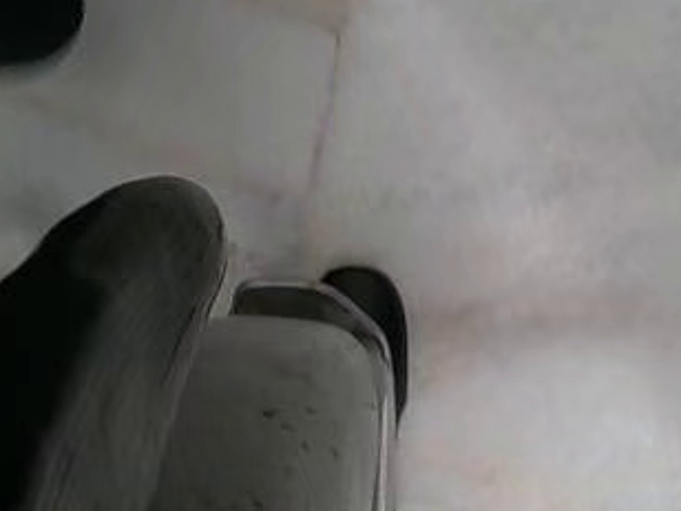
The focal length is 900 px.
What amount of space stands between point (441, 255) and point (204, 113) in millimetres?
190

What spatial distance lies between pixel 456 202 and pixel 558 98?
0.321 feet

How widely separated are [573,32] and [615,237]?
0.464ft

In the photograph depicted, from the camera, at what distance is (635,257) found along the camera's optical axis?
599mm

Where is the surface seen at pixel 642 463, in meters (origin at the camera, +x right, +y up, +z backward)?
(0.207, -0.141, -0.608)

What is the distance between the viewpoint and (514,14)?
23.52 inches

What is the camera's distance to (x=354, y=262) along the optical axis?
0.617m

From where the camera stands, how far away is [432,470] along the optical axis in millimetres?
621

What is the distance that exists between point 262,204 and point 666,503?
0.344 m

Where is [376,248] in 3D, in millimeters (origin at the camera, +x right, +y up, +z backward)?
(27, 5, -615)

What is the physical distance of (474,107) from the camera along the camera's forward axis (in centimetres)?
60.3

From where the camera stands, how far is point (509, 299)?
60.9 centimetres

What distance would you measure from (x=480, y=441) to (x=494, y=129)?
21.3 centimetres

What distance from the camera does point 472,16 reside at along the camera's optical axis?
60.0cm

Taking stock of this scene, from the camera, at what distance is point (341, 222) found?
616 mm

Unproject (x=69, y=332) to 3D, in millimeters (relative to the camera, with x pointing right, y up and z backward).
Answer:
(-20, -6, -68)

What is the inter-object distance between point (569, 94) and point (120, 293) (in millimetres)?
561

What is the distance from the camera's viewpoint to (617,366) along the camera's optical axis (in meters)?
0.605
